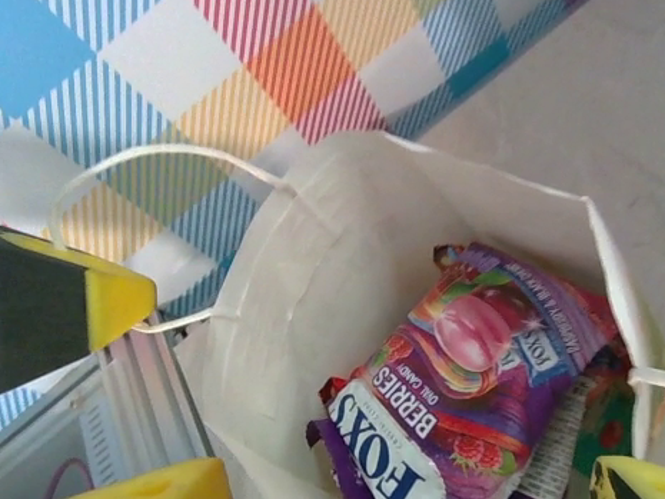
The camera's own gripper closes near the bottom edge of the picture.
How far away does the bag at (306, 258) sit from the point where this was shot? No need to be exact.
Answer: 31 centimetres
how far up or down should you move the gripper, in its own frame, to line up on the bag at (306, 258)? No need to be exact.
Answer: down: 6 centimetres
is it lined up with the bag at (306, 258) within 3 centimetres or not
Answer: no
